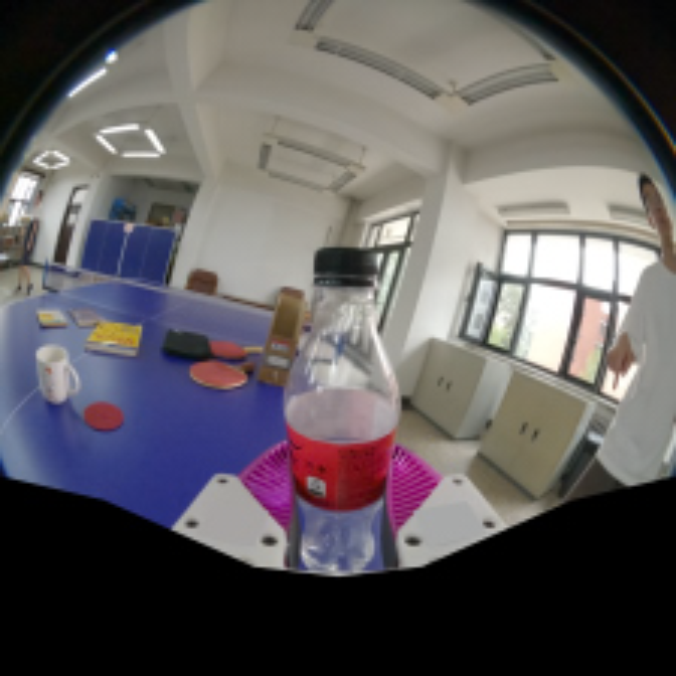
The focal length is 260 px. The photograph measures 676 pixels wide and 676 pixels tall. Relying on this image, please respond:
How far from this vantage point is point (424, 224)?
3079 mm

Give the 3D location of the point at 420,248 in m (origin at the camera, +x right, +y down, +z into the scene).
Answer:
(1.031, -1.103, 3.060)

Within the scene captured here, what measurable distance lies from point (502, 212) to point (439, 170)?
1.133 metres

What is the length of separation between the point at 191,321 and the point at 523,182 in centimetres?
347.5

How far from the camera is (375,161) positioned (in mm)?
4021

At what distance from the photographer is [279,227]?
5997 mm

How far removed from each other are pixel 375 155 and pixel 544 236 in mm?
3118

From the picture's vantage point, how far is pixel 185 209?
682.7 centimetres

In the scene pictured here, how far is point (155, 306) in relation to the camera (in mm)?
1197

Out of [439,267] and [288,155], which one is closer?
[439,267]

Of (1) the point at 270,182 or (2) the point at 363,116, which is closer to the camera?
(2) the point at 363,116

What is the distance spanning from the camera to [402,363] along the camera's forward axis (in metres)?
3.100

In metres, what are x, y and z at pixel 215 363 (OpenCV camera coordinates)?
(-0.367, 0.079, 0.729)

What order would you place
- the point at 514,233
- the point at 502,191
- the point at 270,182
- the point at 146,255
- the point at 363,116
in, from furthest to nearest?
the point at 270,182 > the point at 146,255 > the point at 514,233 > the point at 502,191 > the point at 363,116

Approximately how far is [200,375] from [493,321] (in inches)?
159.28

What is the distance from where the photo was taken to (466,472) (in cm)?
185.9

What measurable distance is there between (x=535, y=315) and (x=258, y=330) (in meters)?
3.472

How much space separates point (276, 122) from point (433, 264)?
132.42 inches

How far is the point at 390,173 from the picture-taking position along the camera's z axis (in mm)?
4310

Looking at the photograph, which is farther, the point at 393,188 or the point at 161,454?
the point at 393,188

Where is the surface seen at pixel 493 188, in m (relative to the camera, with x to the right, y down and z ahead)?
(2.004, -1.922, 2.551)

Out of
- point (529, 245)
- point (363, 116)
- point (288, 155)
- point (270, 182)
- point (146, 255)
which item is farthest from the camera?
point (270, 182)

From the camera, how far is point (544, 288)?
8.920ft
